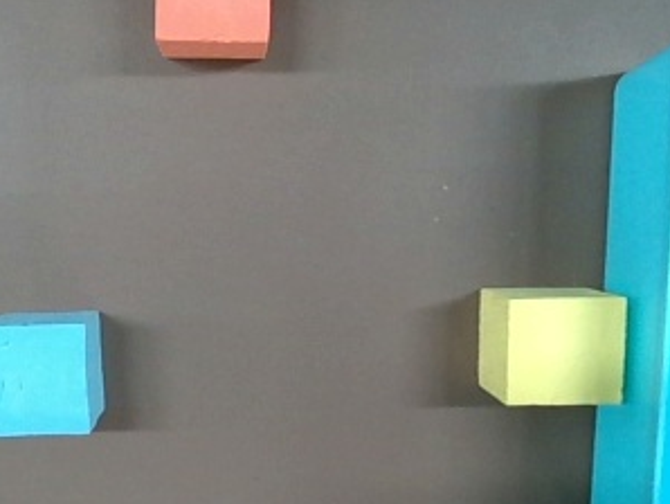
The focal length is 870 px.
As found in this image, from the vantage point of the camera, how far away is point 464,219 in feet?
1.78

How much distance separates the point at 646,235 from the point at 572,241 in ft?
0.22

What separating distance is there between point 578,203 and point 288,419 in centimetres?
21.8

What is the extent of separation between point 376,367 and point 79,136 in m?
0.23

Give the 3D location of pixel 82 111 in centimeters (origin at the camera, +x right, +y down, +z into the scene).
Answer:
(-15.0, -8.3, 51.3)

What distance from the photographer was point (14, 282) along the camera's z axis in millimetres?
513

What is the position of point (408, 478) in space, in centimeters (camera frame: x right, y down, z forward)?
(4.6, 14.3, 54.8)

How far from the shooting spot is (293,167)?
1.736ft

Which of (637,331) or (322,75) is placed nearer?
(637,331)

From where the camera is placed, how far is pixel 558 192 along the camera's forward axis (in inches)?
21.58

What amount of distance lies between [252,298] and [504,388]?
15.6 centimetres

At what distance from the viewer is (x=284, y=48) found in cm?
52.5

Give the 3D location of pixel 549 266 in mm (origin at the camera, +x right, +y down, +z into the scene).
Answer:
(128, 10, 550)

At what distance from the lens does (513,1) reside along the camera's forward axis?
0.54 metres

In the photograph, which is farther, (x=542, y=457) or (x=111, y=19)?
(x=542, y=457)

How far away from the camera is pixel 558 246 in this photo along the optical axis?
0.55 m

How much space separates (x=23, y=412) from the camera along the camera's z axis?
459 millimetres

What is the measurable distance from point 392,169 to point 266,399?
6.23 inches

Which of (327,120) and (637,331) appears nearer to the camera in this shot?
(637,331)

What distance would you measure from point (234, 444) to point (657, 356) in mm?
245

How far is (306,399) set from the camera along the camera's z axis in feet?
1.76
